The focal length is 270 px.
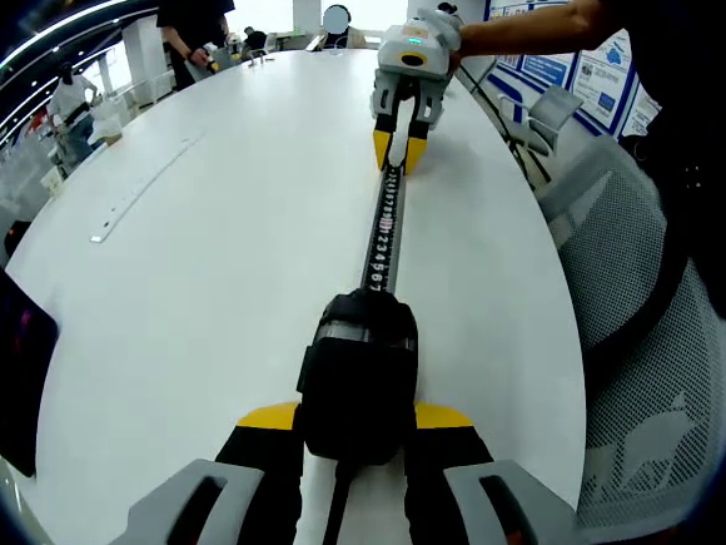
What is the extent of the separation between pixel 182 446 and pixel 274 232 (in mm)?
209

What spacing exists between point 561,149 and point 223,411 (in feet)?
8.62

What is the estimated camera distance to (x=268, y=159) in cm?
33.1

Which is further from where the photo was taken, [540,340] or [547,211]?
[547,211]

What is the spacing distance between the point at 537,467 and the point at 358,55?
1.65 metres

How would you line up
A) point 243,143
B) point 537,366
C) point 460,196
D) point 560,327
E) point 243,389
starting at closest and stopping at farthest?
point 243,389 → point 537,366 → point 560,327 → point 460,196 → point 243,143

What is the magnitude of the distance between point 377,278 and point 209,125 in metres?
0.52

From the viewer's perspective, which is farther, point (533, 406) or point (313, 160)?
point (313, 160)

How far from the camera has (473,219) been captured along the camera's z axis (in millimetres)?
278

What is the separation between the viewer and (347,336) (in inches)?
3.74

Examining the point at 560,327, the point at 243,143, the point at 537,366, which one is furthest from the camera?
the point at 243,143

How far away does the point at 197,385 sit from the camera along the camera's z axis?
0.16 metres

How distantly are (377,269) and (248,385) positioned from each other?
13.4 cm

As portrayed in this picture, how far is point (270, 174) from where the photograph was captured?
308 mm

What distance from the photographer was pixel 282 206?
27.0 centimetres

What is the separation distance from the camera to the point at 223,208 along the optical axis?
0.875 ft

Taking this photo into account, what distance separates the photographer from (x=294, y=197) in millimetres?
281

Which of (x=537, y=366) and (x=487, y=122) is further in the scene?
(x=487, y=122)

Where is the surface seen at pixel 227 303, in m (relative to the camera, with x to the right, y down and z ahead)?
(-0.113, 0.025, 0.198)

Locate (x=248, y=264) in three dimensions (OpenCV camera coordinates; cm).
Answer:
(-10.3, -0.7, 22.2)

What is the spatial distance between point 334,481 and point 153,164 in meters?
0.55

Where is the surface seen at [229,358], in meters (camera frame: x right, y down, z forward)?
(-0.099, 0.064, 0.171)

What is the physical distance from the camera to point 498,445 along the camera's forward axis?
0.473 feet
